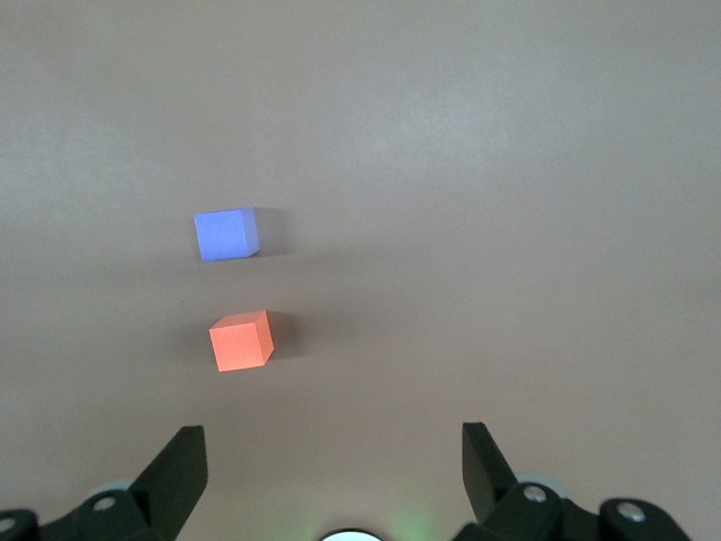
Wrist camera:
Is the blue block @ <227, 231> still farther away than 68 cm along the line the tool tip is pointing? nope
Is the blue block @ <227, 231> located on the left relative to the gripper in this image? yep
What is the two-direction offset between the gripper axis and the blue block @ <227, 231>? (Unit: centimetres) left: 15.3 cm; up: 6.6 cm
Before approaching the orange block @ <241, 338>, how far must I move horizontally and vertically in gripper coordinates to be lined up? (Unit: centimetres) left: 14.4 cm; down: 7.3 cm
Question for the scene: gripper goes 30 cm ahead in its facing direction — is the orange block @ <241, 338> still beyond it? yep
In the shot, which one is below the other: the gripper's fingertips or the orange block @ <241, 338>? the gripper's fingertips
